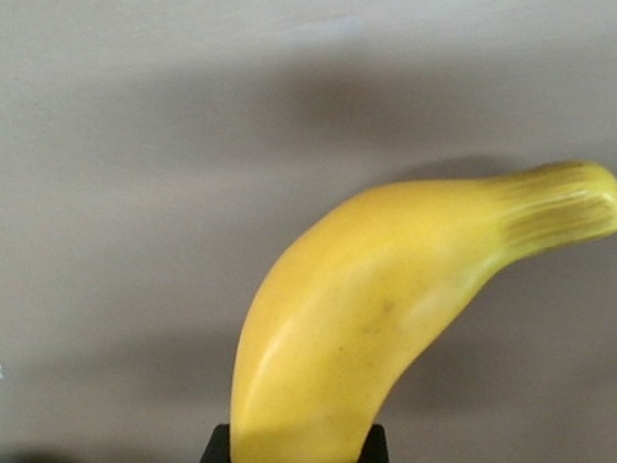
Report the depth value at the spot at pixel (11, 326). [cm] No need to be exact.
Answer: 22 centimetres.
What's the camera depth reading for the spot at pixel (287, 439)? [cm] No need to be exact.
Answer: 13 centimetres.
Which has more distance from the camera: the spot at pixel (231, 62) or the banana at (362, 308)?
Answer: The spot at pixel (231, 62).
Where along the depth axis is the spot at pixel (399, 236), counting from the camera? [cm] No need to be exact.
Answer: 12 centimetres.
